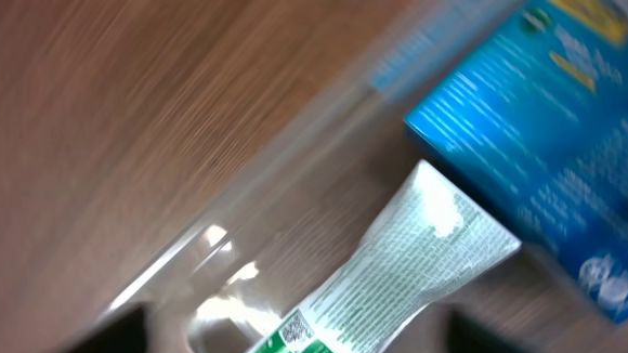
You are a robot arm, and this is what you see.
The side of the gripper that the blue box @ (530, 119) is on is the right.
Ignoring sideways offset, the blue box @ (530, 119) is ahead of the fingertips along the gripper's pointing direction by 0.06 meters.
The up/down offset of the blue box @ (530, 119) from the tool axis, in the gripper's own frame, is 0.04 meters up.
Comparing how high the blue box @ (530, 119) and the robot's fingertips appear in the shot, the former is higher.
